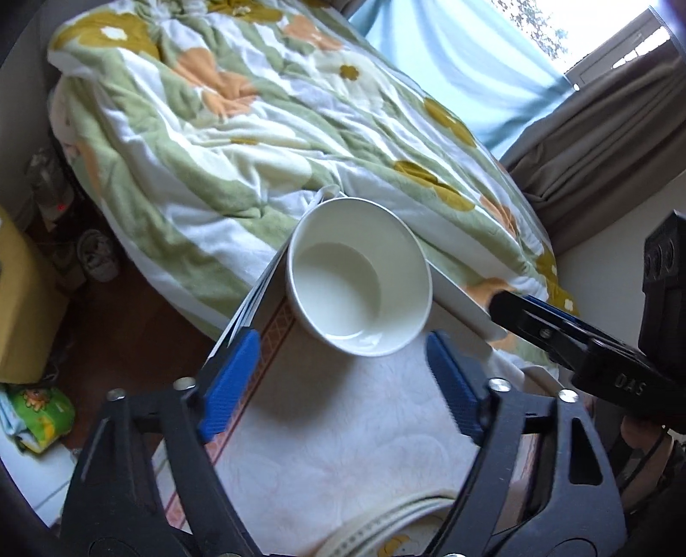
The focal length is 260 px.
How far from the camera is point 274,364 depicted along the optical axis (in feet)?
0.58

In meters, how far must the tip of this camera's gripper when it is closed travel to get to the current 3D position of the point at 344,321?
0.08

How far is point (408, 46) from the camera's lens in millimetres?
930

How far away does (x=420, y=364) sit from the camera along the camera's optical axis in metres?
0.23

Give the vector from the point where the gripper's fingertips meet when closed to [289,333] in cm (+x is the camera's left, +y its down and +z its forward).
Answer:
(4.0, 1.8, 5.9)

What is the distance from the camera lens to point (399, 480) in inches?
6.98

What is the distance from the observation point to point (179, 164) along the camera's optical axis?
1.065ft

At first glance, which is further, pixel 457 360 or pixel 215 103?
pixel 215 103

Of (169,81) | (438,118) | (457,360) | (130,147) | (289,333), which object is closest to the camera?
(457,360)

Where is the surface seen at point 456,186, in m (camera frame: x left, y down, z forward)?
(-0.322, -0.216, 0.679)

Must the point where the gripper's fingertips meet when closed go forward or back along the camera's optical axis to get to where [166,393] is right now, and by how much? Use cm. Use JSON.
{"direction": "back", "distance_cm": 6.4}

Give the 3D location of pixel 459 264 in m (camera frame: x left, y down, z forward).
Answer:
(-0.283, 0.004, 0.596)

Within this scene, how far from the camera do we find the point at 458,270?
592mm

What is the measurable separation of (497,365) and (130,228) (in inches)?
22.15

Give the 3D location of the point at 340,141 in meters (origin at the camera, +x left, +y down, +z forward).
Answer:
(0.005, -0.281, 0.567)

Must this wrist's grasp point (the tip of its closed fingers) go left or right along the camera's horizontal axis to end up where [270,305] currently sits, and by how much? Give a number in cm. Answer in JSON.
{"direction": "left", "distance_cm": 5.4}

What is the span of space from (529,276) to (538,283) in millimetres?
65

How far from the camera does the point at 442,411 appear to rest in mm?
224

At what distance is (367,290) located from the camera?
0.23 m

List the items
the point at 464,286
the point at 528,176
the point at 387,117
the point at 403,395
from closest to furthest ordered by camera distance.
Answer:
the point at 403,395
the point at 464,286
the point at 387,117
the point at 528,176

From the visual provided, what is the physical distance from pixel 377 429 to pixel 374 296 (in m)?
0.12

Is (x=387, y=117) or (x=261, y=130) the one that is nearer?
(x=261, y=130)

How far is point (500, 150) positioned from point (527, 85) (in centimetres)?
42.5

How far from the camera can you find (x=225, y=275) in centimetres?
38.0

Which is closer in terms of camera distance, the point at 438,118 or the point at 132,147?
the point at 132,147

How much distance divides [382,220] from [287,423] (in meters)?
0.17

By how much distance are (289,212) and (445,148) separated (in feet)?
2.01
